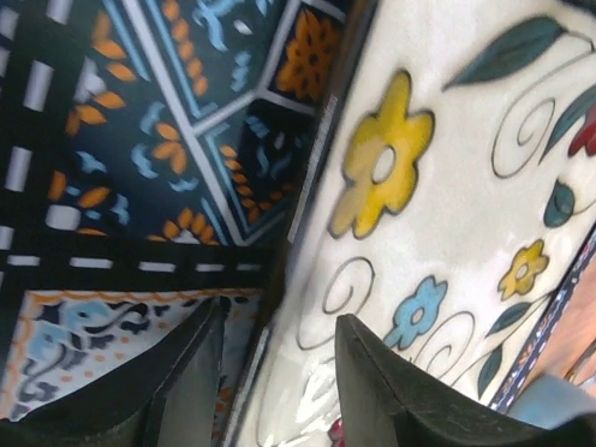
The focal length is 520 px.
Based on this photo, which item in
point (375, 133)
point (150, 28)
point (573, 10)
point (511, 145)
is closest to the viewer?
point (150, 28)

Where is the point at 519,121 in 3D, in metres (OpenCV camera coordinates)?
(0.078, -0.036, 0.189)

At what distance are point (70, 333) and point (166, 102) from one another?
0.193 ft

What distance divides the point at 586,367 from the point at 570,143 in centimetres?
44.0

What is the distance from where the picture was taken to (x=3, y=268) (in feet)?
0.34

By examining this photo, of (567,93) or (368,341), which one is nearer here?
(368,341)

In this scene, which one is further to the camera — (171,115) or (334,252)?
(334,252)

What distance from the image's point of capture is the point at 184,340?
108 mm

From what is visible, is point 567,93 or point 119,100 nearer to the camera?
point 119,100

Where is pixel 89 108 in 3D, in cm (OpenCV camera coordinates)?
(-4.0, -2.2, 10.0)

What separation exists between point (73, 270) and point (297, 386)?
8.9cm

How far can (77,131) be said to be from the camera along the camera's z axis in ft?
0.33

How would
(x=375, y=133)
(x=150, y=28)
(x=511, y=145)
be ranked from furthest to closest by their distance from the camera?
(x=511, y=145) > (x=375, y=133) > (x=150, y=28)

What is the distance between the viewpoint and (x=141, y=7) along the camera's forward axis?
0.10 meters

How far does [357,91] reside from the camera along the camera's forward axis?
0.12 metres

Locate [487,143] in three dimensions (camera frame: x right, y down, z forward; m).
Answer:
(0.065, -0.027, 0.183)

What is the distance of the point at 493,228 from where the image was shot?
0.22m

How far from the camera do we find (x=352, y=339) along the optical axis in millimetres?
113

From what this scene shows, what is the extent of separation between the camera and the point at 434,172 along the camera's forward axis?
17.1 centimetres

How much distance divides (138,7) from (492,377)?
283 millimetres

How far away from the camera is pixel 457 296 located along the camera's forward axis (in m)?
0.23

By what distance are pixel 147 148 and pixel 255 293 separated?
62mm
